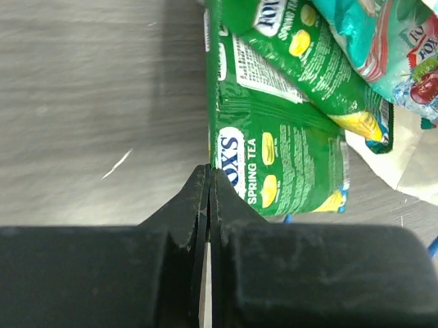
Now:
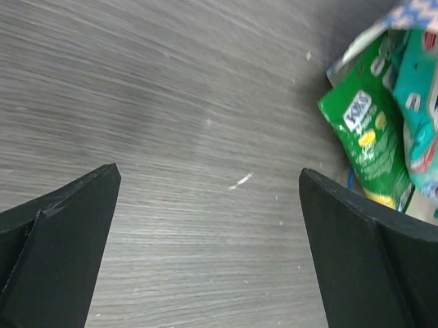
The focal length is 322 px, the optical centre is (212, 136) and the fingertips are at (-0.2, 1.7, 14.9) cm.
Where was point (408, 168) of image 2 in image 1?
[361, 76]
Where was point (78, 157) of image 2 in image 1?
out of view
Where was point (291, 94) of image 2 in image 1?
[153, 40]
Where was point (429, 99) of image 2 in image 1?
out of view
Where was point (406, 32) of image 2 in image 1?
out of view
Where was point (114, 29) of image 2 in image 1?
out of view
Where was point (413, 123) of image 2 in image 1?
[328, 12]
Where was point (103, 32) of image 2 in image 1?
out of view
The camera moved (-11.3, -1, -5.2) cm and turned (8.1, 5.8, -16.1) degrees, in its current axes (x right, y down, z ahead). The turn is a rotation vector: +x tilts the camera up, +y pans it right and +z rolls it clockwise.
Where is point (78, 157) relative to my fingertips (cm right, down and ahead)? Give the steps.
Match in image 1: out of view, so can't triangulate
Depth ≈ 19.0 cm
Right of the camera = (x − centre x) × depth ÷ focal length = (78 − 212) × 19.0 ÷ 322 = -7.9 cm
Down from the camera = (y − centre y) × depth ÷ focal length = (157 − 136) × 19.0 ÷ 322 = 1.2 cm
From the fingertips = (right, down, depth) − fingertips = (-7.9, 1.2, 19.0) − (-0.2, 1.7, 14.9) = (-7.7, -0.5, 4.1) cm
Between the fingers? no
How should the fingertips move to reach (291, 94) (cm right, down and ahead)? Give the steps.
Match in image 1: (153, 40)
Lens distortion: small
With the camera's turn undone = (153, 40) rotated by (-8.1, -5.8, 16.1) degrees = (144, 69)
Disparity in x = 144 − 291 = -147 px
Pixels from centre = 144 − 212 = -68 px
Depth = (focal length × move right − pixels from centre × move ahead) ÷ disparity = (322 × (-11.3) − (-68) × (-5.2)) ÷ (-147) = (-3638.6 − 353.6) ÷ (-147) = -3992.2 ÷ (-147) = 27.2 cm
Right of the camera = (x − centre x) × depth ÷ focal length = (291 − 212) × 27.2 ÷ 322 = 6.7 cm
Down from the camera = (y − centre y) × depth ÷ focal length = (94 − 136) × 27.2 ÷ 322 = -3.5 cm
From the fingertips = (right, down, depth) − fingertips = (6.7, -3.5, 27.2) − (-0.2, 1.7, 14.9) = (6.9, -5.2, 12.3) cm
Between the fingers? no
